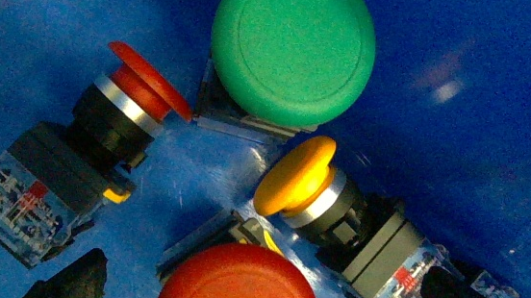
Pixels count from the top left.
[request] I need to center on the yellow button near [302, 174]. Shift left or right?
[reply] Right
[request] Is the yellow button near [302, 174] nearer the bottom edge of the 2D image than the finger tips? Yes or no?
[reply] No
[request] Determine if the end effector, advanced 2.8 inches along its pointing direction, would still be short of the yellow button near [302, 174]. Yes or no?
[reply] No
